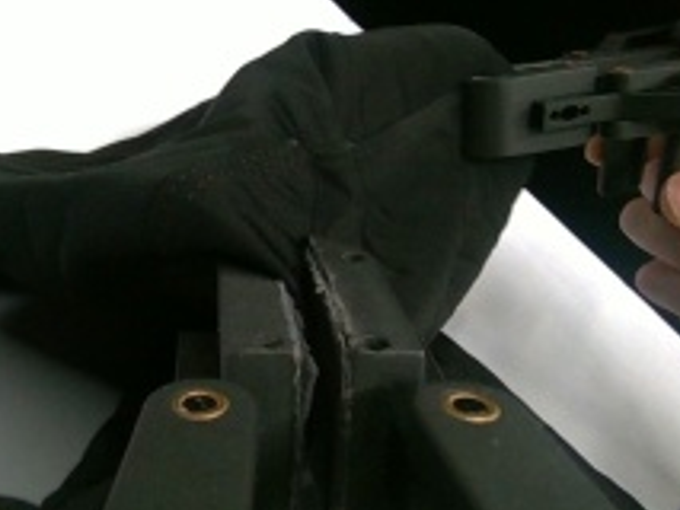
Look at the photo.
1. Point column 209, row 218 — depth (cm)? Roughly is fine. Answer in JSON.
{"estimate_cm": 11}
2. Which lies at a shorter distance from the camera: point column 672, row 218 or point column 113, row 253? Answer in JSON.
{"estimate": "point column 113, row 253"}
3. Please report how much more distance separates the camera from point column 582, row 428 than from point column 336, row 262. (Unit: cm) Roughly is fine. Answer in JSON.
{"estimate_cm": 21}
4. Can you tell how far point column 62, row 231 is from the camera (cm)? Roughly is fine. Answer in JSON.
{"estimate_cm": 12}
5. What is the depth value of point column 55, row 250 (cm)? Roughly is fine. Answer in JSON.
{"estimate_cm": 13}
